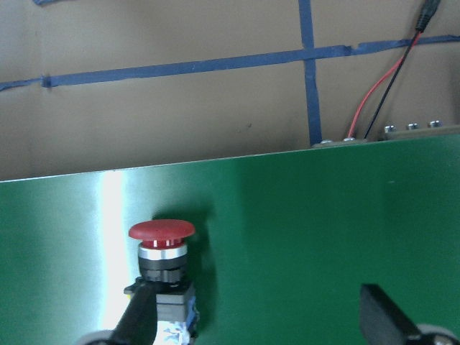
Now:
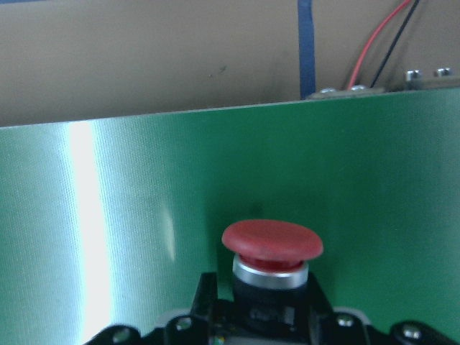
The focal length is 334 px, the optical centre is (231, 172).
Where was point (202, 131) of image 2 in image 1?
[235, 171]
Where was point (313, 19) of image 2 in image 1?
[317, 88]
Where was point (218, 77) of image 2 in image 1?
[246, 132]
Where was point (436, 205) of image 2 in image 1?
[412, 225]
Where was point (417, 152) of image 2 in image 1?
[393, 184]
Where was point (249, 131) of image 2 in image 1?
[268, 171]
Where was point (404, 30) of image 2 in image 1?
[389, 93]
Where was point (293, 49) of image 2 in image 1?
[303, 110]
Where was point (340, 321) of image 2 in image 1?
on the gripper
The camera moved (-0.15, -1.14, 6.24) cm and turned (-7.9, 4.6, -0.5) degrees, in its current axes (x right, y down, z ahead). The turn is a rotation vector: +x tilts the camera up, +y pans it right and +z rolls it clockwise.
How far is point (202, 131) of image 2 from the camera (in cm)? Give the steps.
Match in image 1: (235, 171)
Lens distortion: small
Corrected for the turn = (235, 171) rotated by (7.9, -4.6, 0.5) degrees = (208, 124)
Disparity in y = 124 − 131 = -7 px, too small to triangulate
Estimated depth ≈ 15.6 cm
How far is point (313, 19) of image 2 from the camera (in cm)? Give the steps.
Match in image 1: (317, 88)
Lens distortion: small
Corrected for the turn = (317, 88) rotated by (7.9, -4.6, 0.5) degrees = (293, 40)
Disparity in y = 40 − 19 = 21 px
Pixels from centre = 40 − 172 = -132 px
Depth = (focal length × move down − pixels from centre × move ahead) / disparity = (334 × (-1.14) − (-132) × 6.24) / 21 = (-380.76 − (-823.68)) / 21 = 442.92 / 21 = 21.1 cm
